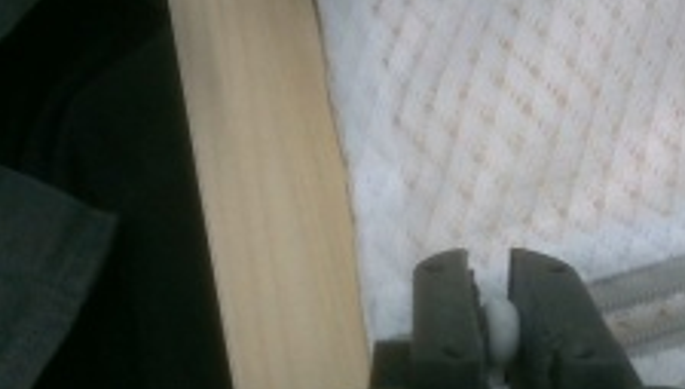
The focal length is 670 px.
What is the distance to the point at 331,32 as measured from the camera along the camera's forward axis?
0.155 m

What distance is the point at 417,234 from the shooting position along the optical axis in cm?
13.3

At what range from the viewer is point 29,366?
19.2cm

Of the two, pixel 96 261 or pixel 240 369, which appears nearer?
pixel 240 369

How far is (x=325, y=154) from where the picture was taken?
0.479 feet

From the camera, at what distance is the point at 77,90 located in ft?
0.708

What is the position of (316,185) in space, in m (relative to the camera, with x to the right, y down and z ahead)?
(-0.005, -0.002, 0.144)

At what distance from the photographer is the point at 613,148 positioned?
0.128 m

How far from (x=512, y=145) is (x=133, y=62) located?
0.422 ft

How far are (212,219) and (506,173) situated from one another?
0.207 feet

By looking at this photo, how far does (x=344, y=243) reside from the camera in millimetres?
138

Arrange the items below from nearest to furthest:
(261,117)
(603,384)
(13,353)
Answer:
(603,384)
(261,117)
(13,353)

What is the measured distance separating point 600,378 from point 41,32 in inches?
8.15

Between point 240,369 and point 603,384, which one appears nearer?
point 603,384

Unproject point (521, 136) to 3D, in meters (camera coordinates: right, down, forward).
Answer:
(0.037, -0.012, 0.134)

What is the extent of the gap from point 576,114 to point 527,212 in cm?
2.3

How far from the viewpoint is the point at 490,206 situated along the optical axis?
131 millimetres

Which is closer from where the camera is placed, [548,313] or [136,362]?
[548,313]

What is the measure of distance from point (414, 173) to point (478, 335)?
0.209 ft

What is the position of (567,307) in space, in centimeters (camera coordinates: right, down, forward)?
(2.8, 1.4, 8.0)

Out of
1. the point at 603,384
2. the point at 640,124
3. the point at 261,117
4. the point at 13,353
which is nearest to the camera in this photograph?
the point at 603,384

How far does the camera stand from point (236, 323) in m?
0.138

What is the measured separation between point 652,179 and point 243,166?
8.6cm
